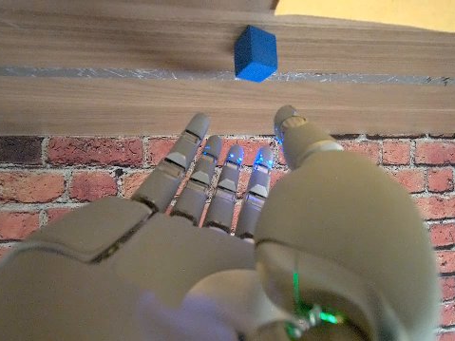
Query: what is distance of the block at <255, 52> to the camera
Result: 159 millimetres
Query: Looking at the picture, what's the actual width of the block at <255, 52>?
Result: 35 millimetres
